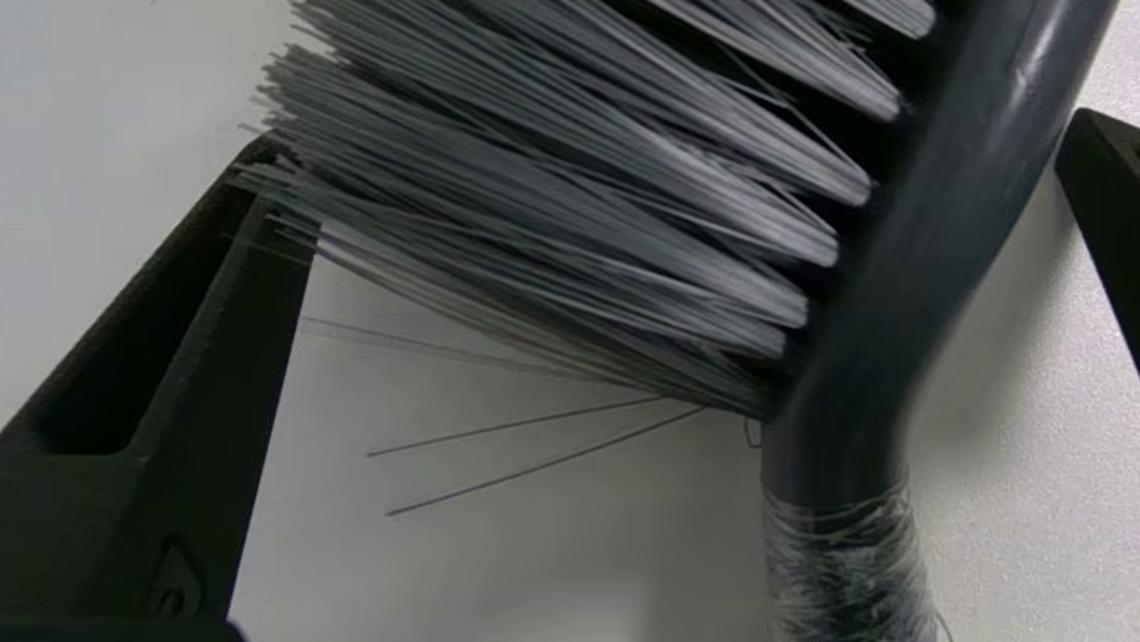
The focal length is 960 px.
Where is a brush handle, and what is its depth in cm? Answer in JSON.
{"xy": [852, 602], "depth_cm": 9.7}
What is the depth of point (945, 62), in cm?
8.3
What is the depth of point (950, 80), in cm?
8.2
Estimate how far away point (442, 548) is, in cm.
13.6
